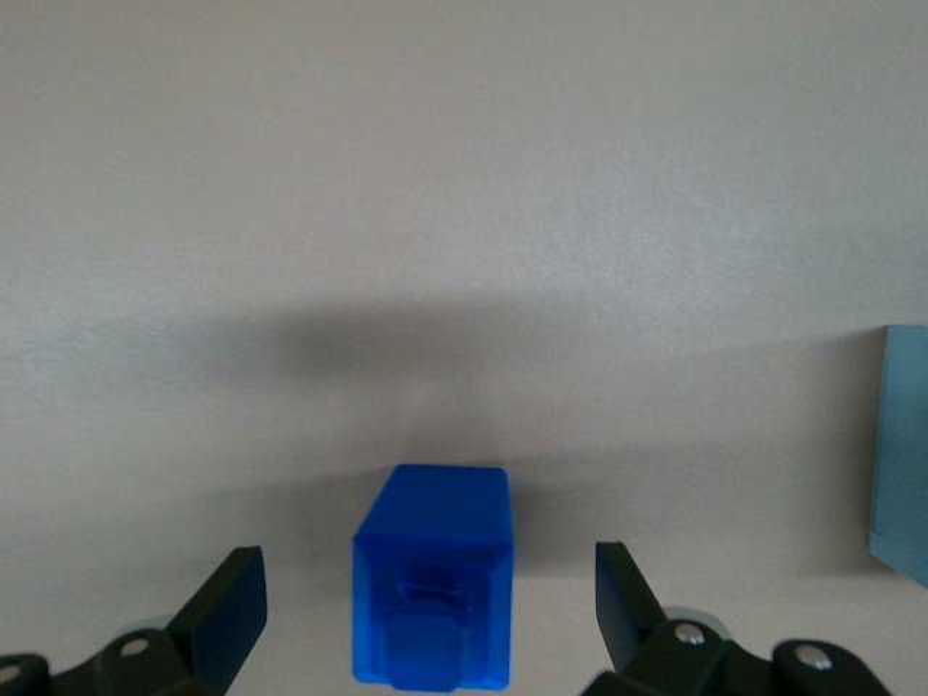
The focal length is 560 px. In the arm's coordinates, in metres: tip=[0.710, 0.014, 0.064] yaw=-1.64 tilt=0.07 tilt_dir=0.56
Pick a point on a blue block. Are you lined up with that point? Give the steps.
Blue block: at (432, 543)
Spot straight below the gripper: (438, 530)
Gap right in the image ≈ -0.001 m
Gap up in the image ≈ -0.002 m
Image right, in the arm's axes = (cos(yaw), sin(yaw)) = (cos(-1.64), sin(-1.64)) = (-0.069, -0.998)
Image up, in the arm's axes = (-sin(yaw), cos(yaw)) = (0.998, -0.069)
Move = gap right × image right + gap up × image up = -0.001 × (-0.069, -0.998) + (-0.002) × (0.998, -0.069) = (-0.002, 0.001) m
Goal = tip + move = (0.710, 0.014) + (-0.002, 0.001) = (0.708, 0.015) m
Length of the move = √((-0.002)² + 0.001²) = 0.002 m
Lined up (within 0.02 m)? 0.002 < 0.02, so yes
